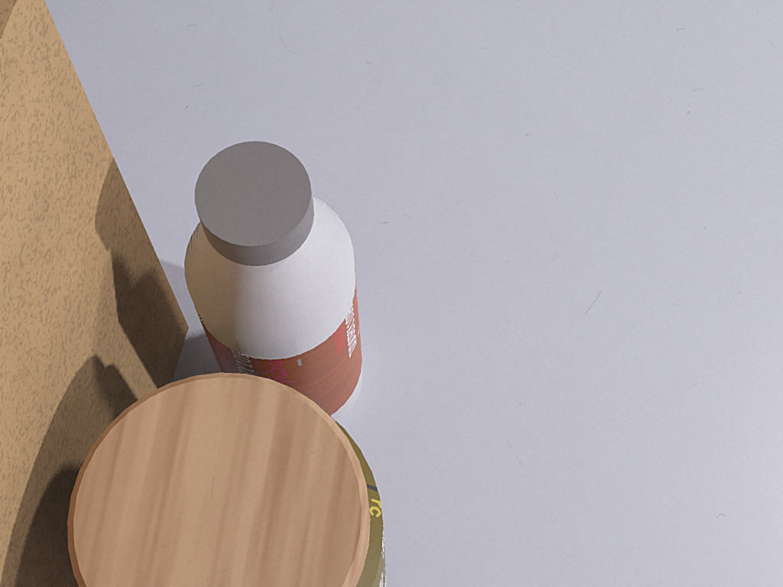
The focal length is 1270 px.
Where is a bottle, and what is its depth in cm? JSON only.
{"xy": [275, 276], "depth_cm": 34.1}
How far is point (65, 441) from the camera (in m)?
0.359
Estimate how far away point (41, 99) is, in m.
0.289
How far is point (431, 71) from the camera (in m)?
0.512
